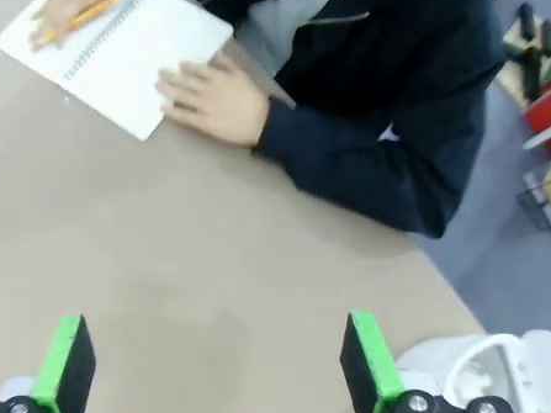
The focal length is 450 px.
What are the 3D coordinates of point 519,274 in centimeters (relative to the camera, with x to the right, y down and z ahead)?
(104.7, 28.1, 171.2)

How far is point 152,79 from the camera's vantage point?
55.4cm

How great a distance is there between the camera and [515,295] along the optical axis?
1681 mm

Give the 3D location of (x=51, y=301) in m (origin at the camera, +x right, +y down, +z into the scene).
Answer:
(-0.252, 0.106, 0.455)

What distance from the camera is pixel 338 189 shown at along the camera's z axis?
52.7cm

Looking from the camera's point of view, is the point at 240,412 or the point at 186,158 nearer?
the point at 240,412

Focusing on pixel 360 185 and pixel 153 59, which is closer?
pixel 360 185

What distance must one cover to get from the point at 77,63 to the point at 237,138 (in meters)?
0.24

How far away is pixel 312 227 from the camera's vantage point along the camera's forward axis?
553mm

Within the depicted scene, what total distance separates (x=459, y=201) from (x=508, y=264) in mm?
1423

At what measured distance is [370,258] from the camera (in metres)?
0.56

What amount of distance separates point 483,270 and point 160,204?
1.53 metres

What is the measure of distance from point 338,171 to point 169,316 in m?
0.25

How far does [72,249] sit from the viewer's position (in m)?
0.48

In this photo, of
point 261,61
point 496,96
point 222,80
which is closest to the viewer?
point 222,80

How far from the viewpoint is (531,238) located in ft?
5.84

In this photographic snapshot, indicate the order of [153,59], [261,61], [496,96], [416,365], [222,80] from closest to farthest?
[416,365] → [222,80] → [153,59] → [261,61] → [496,96]

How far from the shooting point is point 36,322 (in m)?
0.44

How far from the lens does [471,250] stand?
1677 millimetres

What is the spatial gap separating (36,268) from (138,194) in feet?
0.49

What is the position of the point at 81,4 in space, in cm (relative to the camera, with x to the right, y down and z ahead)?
(-25.2, -26.9, 51.3)

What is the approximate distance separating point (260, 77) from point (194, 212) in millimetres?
213

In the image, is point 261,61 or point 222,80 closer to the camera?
point 222,80
